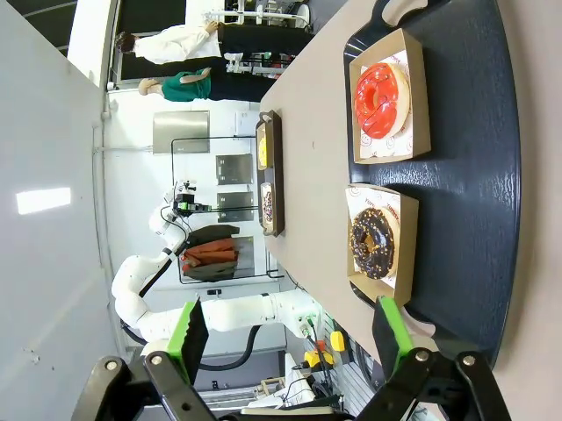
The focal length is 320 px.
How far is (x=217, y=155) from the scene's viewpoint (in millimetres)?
4429

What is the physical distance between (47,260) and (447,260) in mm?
3132

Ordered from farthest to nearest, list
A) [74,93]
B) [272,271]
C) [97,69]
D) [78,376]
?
[272,271]
[97,69]
[74,93]
[78,376]

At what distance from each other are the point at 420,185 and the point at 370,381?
63.0 cm

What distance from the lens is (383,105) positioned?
341 mm

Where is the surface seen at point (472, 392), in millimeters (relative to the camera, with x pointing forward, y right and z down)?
(75, 58, 53)

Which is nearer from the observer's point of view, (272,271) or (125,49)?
(125,49)

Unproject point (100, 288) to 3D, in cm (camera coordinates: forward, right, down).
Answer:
(361.9, -237.1, 92.4)

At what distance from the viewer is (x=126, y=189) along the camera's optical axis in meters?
4.135

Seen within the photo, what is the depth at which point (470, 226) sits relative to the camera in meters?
0.270

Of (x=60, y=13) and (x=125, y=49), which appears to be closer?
(x=125, y=49)

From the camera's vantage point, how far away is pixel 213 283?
4455 mm

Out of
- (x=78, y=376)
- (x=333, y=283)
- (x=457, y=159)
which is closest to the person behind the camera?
(x=457, y=159)

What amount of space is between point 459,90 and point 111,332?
180.55 inches

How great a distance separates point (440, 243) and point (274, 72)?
3296 millimetres

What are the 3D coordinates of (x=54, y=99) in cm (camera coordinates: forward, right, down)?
(249.3, -231.6, -121.0)

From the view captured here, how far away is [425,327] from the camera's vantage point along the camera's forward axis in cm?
32.9

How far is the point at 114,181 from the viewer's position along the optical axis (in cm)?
408.7

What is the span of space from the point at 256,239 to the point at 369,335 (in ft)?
13.766

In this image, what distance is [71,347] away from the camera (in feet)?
8.247

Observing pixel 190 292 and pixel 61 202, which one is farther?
pixel 190 292

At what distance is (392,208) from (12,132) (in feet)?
9.059

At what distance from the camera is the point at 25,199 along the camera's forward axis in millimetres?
2043
